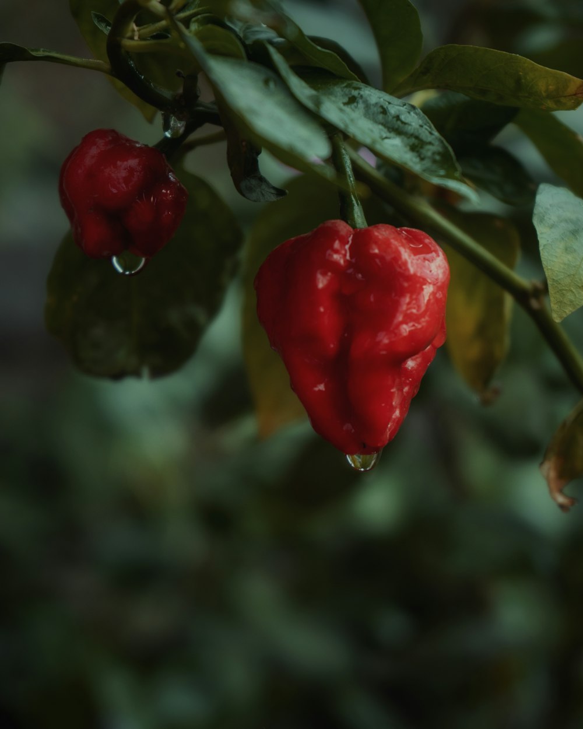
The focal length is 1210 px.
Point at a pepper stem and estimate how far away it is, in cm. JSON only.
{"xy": [350, 182], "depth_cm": 24.1}
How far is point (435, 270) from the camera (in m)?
0.246
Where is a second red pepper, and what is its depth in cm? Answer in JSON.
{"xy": [120, 196], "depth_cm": 25.2}
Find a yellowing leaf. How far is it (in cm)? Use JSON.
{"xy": [480, 302], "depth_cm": 33.3}
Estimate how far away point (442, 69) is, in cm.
25.2
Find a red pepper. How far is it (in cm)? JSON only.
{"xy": [355, 325], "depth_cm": 24.8}
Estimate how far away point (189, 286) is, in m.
0.324
